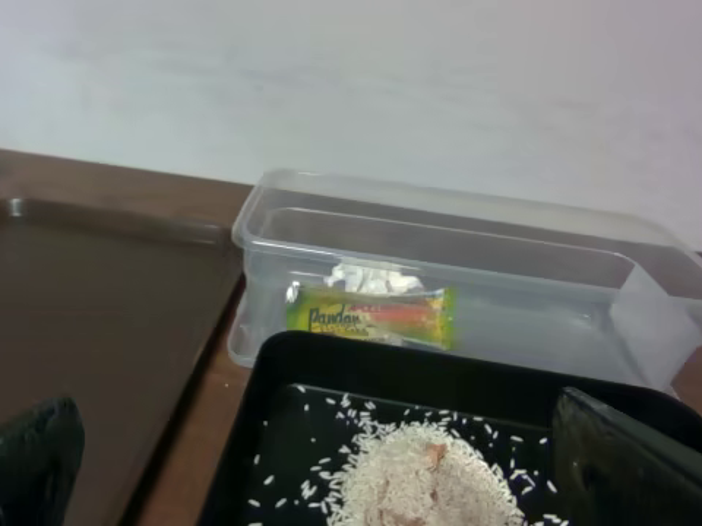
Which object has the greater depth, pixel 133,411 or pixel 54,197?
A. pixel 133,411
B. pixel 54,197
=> B
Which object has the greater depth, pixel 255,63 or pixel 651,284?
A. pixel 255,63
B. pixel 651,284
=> A
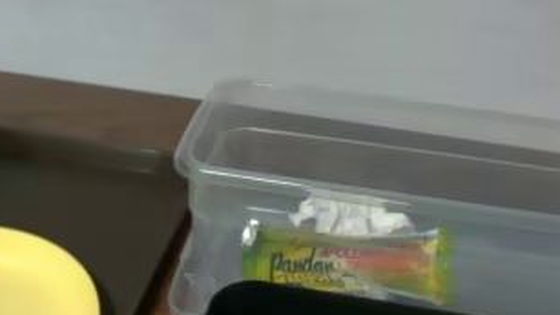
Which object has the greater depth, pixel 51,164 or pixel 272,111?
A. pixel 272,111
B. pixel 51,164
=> B
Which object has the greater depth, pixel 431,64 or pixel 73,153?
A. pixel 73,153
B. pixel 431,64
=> B
